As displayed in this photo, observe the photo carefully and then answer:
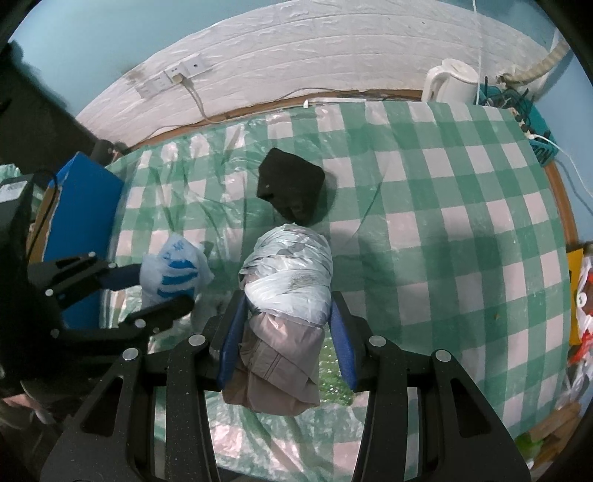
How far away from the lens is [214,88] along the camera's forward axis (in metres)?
0.70

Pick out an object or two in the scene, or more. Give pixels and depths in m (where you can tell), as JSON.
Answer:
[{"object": "white kettle", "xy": [450, 83], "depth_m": 0.384}, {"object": "blue box", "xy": [82, 208]}, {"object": "wall socket", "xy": [174, 71], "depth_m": 0.591}, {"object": "teal basket", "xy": [534, 126]}]

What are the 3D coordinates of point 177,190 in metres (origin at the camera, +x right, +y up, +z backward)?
(-0.142, 0.065, -0.269)

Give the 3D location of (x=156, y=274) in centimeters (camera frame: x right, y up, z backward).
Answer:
(-9.3, -2.4, -14.3)

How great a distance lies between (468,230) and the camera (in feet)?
0.57

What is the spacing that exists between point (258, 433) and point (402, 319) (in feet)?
0.55

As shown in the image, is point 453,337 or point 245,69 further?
point 245,69

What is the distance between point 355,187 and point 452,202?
4.19 inches

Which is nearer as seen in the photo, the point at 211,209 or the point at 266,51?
the point at 211,209

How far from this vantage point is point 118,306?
230mm

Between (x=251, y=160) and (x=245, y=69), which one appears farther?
(x=245, y=69)

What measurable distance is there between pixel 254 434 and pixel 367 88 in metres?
0.94

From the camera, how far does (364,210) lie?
212mm

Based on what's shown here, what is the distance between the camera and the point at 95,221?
265 millimetres

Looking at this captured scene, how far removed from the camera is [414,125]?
0.21 meters

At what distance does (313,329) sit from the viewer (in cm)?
9.7

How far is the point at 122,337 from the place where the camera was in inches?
3.91

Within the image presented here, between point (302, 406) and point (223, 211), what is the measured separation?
210mm
